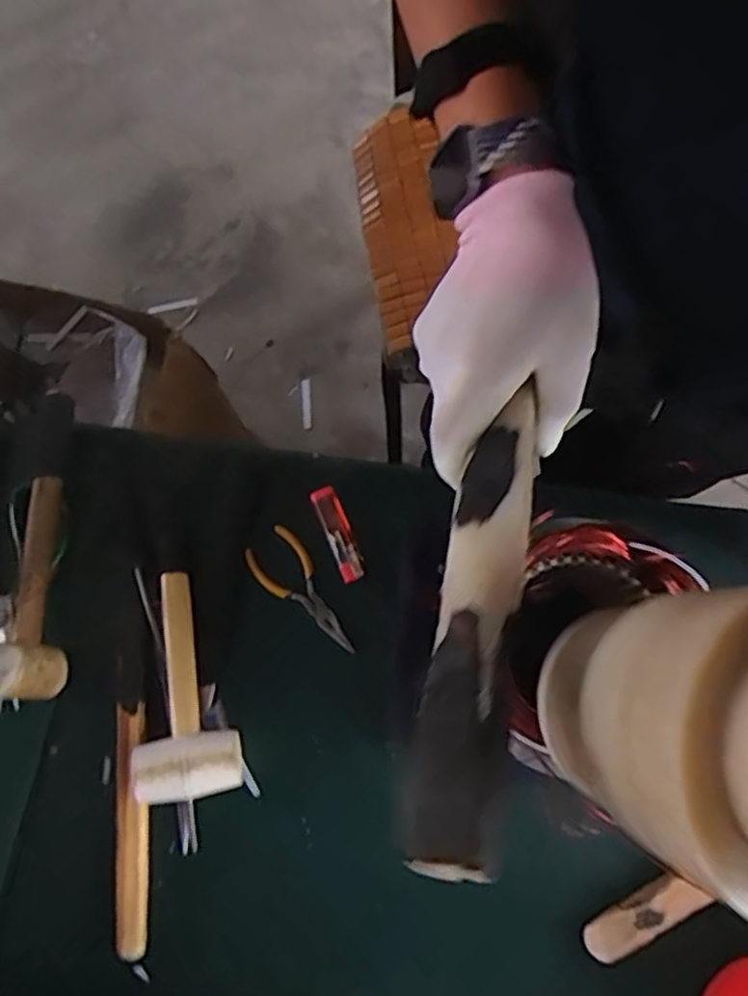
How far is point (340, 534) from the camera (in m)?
0.585
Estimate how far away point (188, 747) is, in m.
0.520
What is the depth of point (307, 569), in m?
0.565
